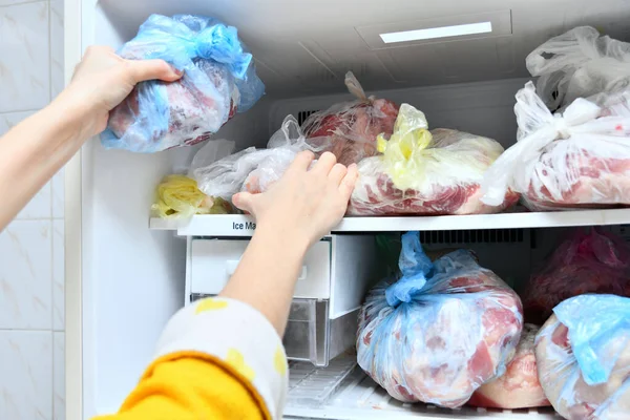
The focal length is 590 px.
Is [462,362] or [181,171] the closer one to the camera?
[462,362]

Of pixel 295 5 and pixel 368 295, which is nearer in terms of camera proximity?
pixel 295 5

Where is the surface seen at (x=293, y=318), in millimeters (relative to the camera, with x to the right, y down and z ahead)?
(-29, 145, 788)

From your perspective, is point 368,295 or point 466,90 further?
point 466,90

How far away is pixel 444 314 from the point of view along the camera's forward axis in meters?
0.71

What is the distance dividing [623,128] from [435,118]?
464 millimetres

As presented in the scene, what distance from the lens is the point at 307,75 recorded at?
987 mm

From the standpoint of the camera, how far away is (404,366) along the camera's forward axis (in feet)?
2.31

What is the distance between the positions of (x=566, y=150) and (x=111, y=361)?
1.95 feet

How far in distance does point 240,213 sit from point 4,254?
0.67 m

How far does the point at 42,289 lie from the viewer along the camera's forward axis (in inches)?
48.2

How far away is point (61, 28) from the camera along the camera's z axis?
1224 mm

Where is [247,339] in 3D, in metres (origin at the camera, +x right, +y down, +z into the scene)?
(-0.05, 0.09, 0.40)

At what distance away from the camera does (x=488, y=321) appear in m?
0.69

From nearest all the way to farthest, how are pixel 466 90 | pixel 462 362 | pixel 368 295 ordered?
1. pixel 462 362
2. pixel 368 295
3. pixel 466 90

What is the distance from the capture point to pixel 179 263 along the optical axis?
0.91 m

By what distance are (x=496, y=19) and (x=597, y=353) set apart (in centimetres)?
41

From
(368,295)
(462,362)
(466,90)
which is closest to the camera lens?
(462,362)

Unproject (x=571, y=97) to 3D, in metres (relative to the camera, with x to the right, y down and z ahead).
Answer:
(0.34, -0.15, 0.78)

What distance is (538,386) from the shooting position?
71cm

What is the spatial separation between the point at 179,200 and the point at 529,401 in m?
0.52

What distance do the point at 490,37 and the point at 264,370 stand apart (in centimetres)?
60

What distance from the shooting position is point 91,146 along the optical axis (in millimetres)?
723
